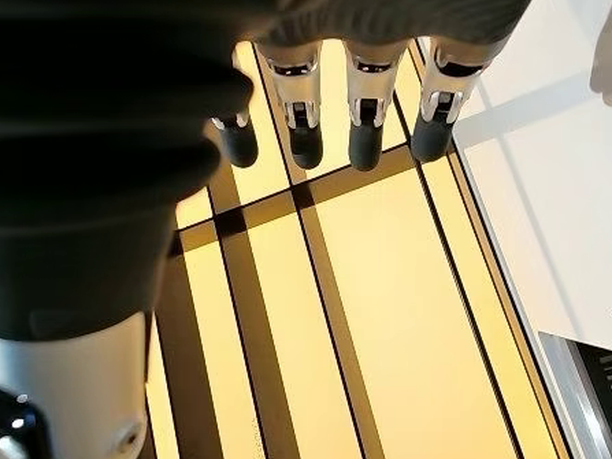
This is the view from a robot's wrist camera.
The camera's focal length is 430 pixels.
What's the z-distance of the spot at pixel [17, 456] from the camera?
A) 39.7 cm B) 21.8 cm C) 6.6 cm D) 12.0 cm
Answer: C
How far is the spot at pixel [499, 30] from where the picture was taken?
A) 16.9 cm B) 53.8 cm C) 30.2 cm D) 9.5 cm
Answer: D
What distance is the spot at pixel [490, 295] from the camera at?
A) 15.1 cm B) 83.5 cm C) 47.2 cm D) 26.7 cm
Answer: B
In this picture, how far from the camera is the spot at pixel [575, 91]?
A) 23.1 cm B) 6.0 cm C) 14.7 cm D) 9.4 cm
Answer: A
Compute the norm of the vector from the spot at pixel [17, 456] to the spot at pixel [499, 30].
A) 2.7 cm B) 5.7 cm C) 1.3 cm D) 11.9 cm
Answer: D
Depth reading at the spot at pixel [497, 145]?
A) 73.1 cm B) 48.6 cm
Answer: B
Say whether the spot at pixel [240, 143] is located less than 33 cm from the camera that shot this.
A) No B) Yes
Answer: B
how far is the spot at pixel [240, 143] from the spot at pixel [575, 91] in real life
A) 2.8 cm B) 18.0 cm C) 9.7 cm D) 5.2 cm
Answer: B
